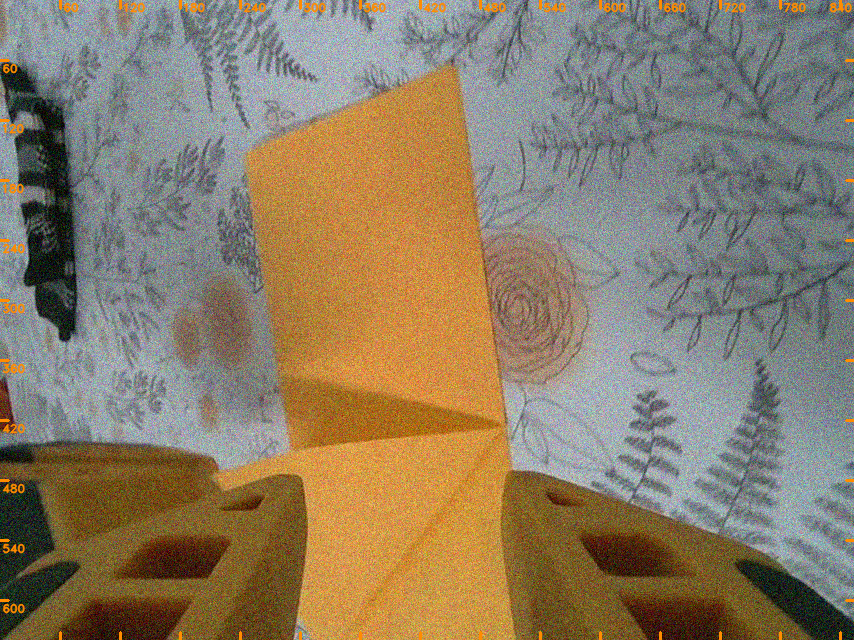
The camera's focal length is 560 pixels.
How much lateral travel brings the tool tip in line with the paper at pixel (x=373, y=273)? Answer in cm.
left: 0.9 cm
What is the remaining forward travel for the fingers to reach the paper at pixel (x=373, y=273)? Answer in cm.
9.2 cm
